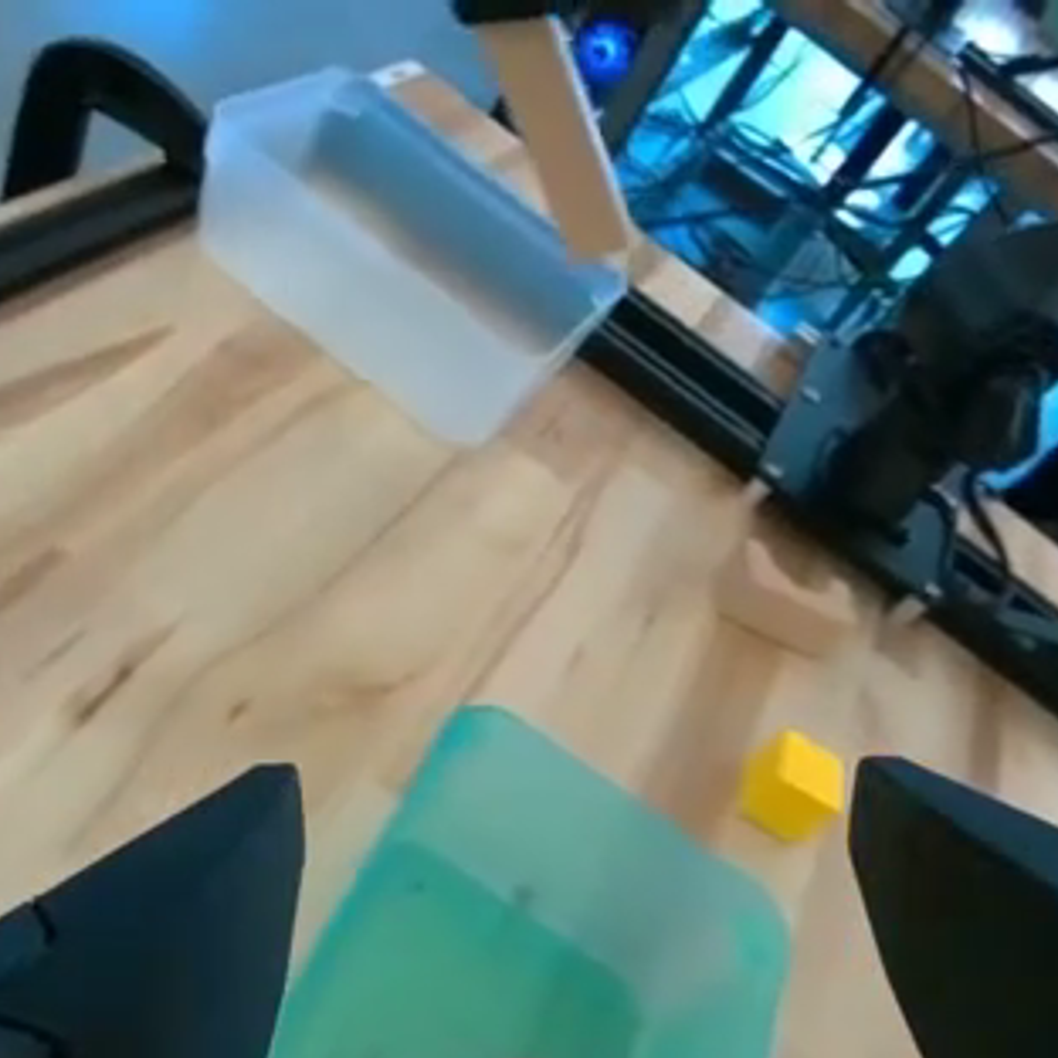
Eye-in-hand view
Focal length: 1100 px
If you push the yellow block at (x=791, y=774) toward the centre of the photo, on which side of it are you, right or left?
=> right
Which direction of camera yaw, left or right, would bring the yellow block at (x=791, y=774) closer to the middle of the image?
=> right
